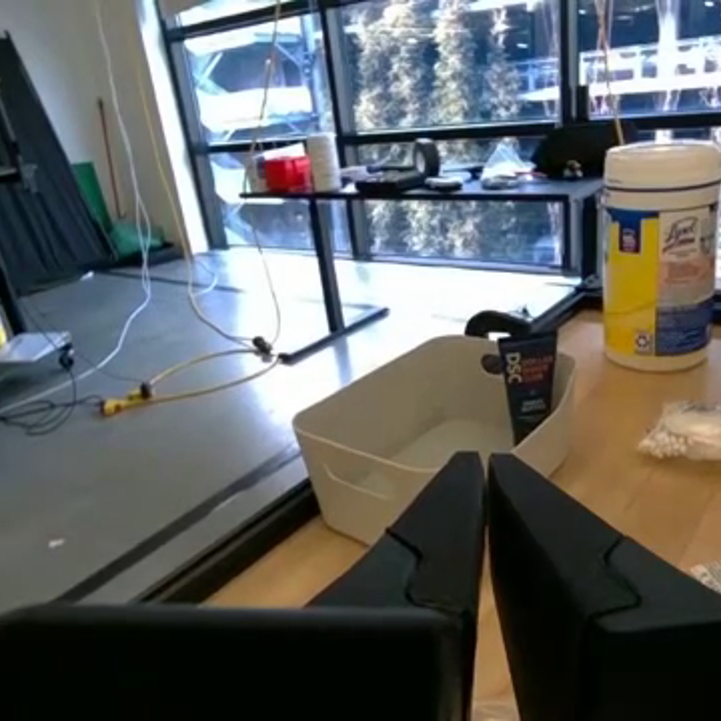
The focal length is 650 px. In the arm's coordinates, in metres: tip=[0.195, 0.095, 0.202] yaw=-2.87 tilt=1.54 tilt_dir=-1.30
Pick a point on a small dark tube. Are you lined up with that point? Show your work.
Small dark tube: at (527, 353)
Spot straight below the gripper: below the image
Offset right in the image ~ 0.064 m
Offset up in the image ~ 0.363 m
Image right, in the arm's axes = (cos(yaw), sin(yaw)) = (cos(-2.87), sin(-2.87)) = (-0.963, -0.268)
Image up, in the arm's axes = (-sin(yaw), cos(yaw)) = (0.268, -0.963)
Move = offset right * image right + offset up * image up = 0.064 * (-0.963, -0.268) + 0.363 * (0.268, -0.963) = (0.036, -0.367) m
Target = tip + move = (0.195, 0.095) + (0.036, -0.367) = (0.231, -0.272) m
Length of the move = sqrt(0.036**2 + (-0.367)**2) = 0.369 m
Lined up (within 0.02 m)? 0.369 >= 0.02, so no
